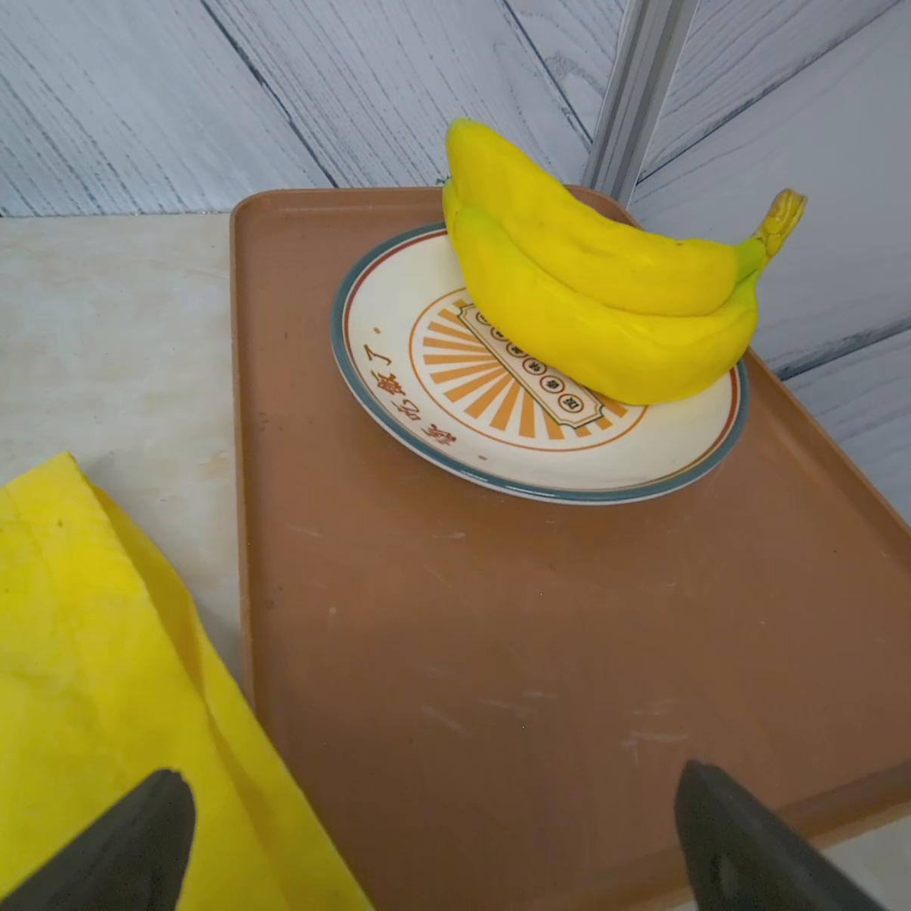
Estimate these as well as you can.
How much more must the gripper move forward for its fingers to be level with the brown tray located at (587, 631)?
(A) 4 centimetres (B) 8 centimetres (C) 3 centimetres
B
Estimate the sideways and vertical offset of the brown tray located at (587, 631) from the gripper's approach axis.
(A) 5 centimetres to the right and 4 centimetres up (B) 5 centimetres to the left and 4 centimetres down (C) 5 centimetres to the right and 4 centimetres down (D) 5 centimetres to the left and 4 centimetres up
C
